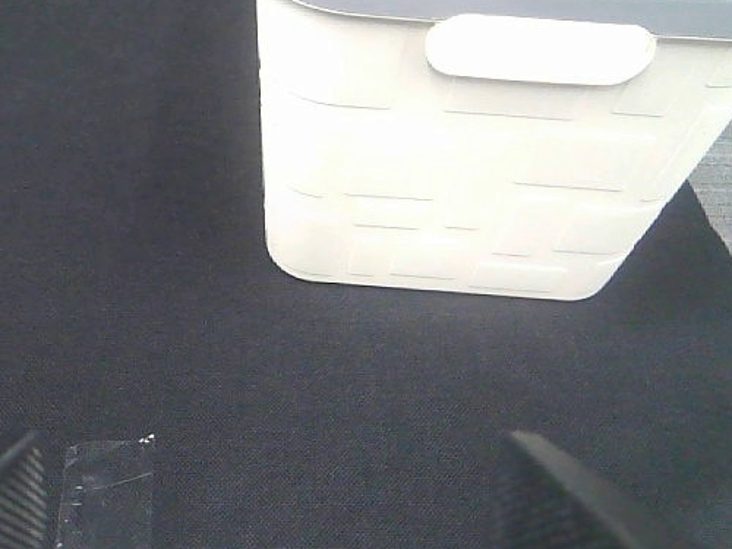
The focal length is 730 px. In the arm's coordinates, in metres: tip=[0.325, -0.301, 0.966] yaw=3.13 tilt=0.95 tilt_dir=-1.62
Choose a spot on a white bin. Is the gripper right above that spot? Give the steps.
White bin: at (467, 132)
Going straight down, the gripper lands: below the picture
Offset right in the picture ≈ 0.104 m
Offset up in the picture ≈ 0.212 m
Picture right, in the arm's axes = (cos(yaw), sin(yaw)) = (cos(3.13), sin(3.13)) = (-1.000, 0.012)
Picture up, in the arm's axes = (-sin(yaw), cos(yaw)) = (-0.012, -1.000)
Move = offset right * picture right + offset up * picture up = 0.104 * (-1.000, 0.012) + 0.212 * (-0.012, -1.000) = (-0.107, -0.211) m
New position = tip + move = (0.325, -0.301) + (-0.107, -0.211) = (0.218, -0.512) m
Length of the move = sqrt((-0.107)^2 + (-0.211)^2) = 0.237 m
Lined up (within 0.02 m)? 0.237 >= 0.02, so no
